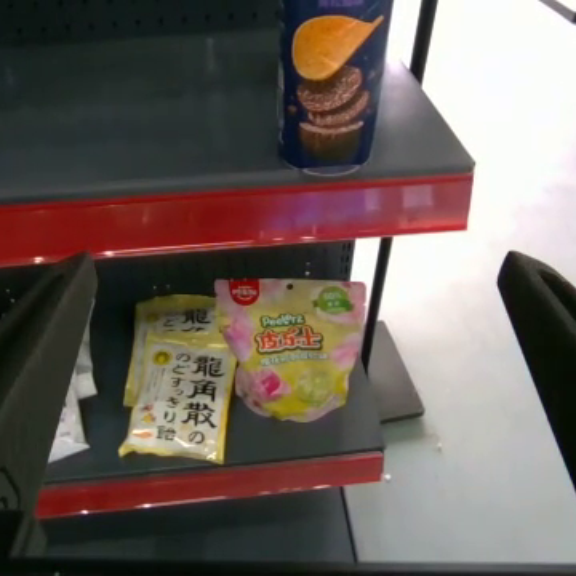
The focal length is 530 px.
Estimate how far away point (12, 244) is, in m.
0.357
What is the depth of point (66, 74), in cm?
50.5
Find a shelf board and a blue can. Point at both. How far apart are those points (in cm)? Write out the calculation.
Shelf board: at (58, 151), depth ≈ 39.6 cm
Blue can: at (332, 29), depth ≈ 29.4 cm
Difference across the image ≈ 19.5 cm
Depth difference = 39.6 - 29.4 = 10.2 cm
Straight-line distance = √(difference across the image² + depth difference²) = √(19.5² + 10.2²) = 22.0 cm
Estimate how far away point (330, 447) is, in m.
0.691
